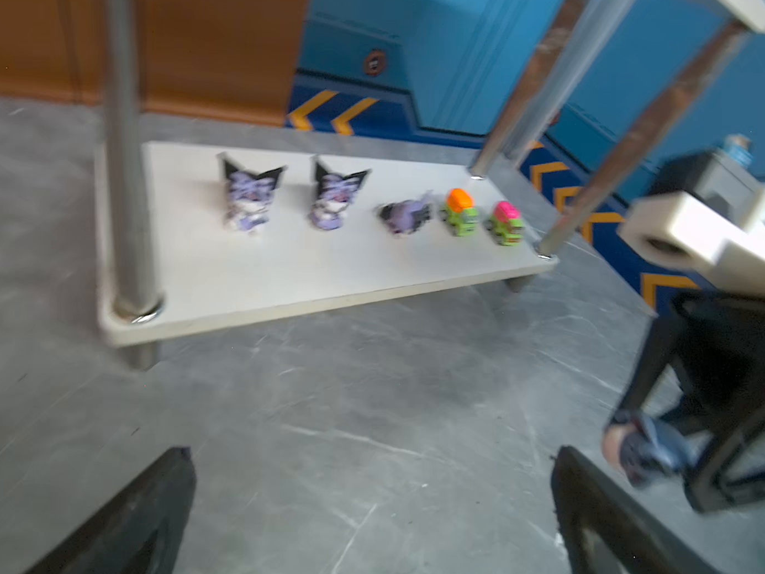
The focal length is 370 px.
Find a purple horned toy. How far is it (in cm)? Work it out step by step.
Position in the image: (406, 215)
Endpoints: (385, 223), (430, 209)
Apparent size = sqrt((430 - 385)**2 + (223 - 209)**2) = 47 px
Actual size ~ 5.0 cm
Distance = focal length * actual size / apparent size = 370 * 5.0 / 47 = 39.4 cm
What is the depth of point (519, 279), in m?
0.522
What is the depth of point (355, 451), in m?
0.302
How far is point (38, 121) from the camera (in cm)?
41.4
